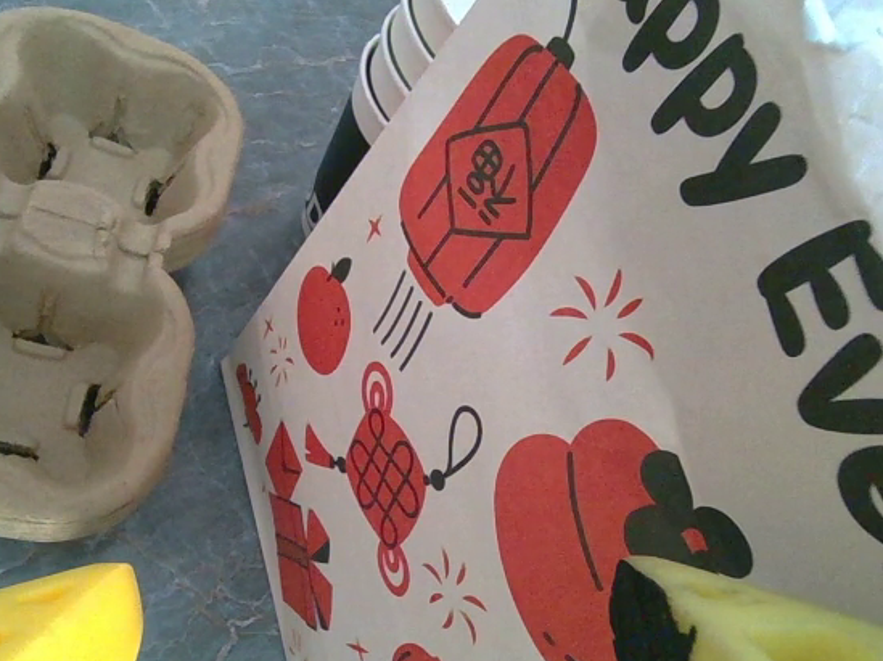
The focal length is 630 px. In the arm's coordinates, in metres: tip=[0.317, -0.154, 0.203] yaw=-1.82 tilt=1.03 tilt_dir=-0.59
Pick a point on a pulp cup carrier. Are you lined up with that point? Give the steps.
Pulp cup carrier: pixel (36, 293)
Spot straight below the gripper: (143, 655)
Gap right in the picture ≈ -0.065 m
Gap up in the picture ≈ 0.118 m
Picture right, in the arm's axes = (cos(yaw), sin(yaw)) = (cos(-1.82), sin(-1.82)) = (-0.247, -0.969)
Picture up, in the arm's axes = (-sin(yaw), cos(yaw)) = (0.969, -0.247)
Move = gap right × picture right + gap up × picture up = -0.065 × (-0.247, -0.969) + 0.118 × (0.969, -0.247) = (0.130, 0.034) m
New position = tip + move = (0.317, -0.154) + (0.130, 0.034) = (0.447, -0.120) m
Length of the move = √(0.130² + 0.034²) = 0.134 m
Lined up (within 0.02 m)? 0.134 ≥ 0.02, so no
